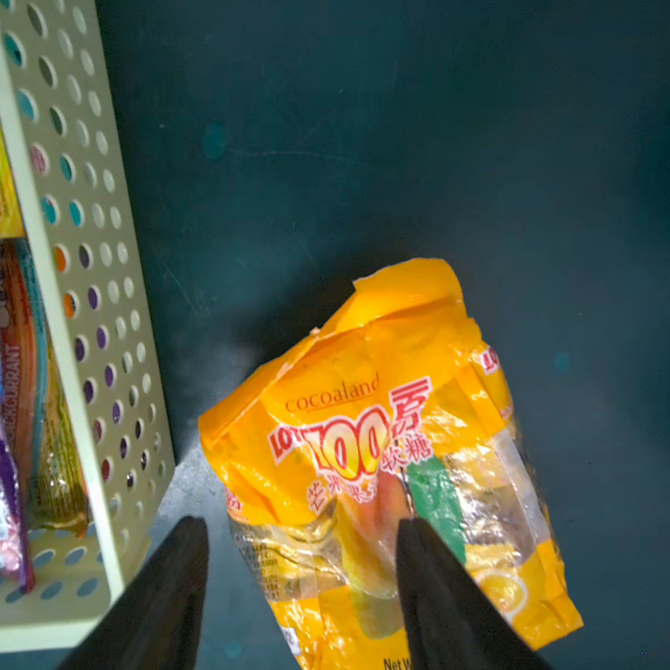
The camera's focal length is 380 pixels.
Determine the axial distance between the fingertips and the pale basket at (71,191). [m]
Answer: Approx. 0.08 meters.
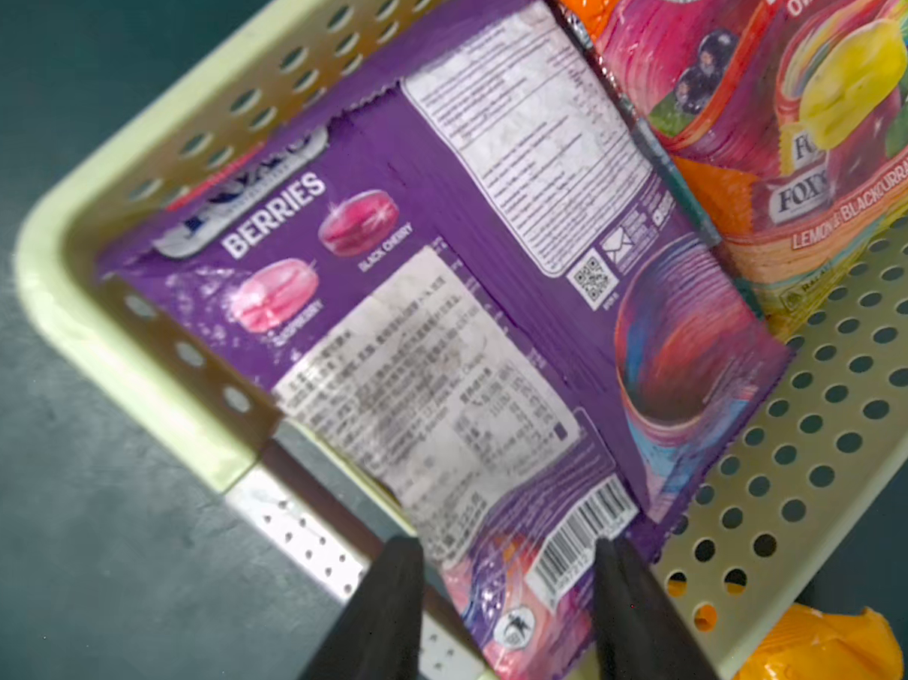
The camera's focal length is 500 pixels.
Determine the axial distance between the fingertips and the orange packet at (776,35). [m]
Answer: Approx. 0.11 meters.
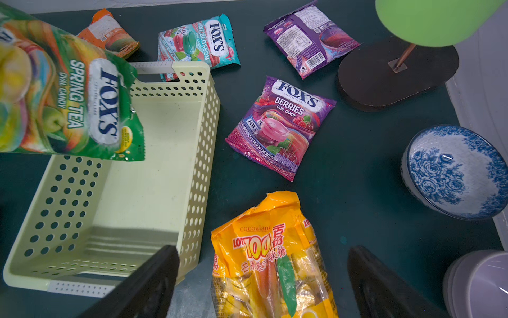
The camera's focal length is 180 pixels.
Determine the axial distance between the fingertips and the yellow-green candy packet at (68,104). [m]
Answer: Approx. 0.12 meters.
